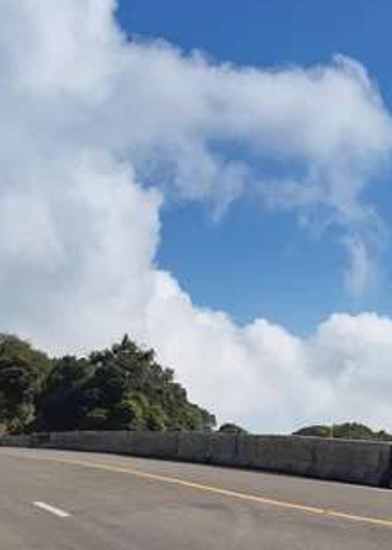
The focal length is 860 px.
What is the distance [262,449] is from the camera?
22063 mm

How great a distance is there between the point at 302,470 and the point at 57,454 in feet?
48.1

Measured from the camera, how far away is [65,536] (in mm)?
9825

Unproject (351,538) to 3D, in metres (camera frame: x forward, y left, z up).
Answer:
(9.11, -1.69, -2.86)

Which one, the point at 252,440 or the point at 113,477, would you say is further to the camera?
the point at 252,440

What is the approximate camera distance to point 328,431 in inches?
2629

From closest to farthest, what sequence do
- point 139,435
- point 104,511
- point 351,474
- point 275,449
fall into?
point 104,511, point 351,474, point 275,449, point 139,435

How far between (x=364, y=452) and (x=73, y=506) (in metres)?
7.11

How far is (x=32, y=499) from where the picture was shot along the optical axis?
1417 cm

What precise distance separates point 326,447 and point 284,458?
7.10ft

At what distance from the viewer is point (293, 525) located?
10091 millimetres

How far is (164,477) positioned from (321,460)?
369cm

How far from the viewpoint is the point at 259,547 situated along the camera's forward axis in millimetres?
8614

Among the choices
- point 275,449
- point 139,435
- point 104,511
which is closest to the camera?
point 104,511

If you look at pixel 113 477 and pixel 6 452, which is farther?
pixel 6 452

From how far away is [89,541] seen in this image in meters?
9.35

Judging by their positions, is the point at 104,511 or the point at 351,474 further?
the point at 351,474

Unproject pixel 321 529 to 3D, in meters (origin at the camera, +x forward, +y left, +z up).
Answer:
(9.78, -1.45, -2.96)

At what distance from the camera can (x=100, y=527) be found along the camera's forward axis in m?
10.4

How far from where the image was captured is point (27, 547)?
363 inches

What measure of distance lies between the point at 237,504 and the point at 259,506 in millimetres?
396

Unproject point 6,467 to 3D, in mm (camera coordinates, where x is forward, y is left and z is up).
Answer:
(23919, 5270, -5385)

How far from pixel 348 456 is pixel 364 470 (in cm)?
79
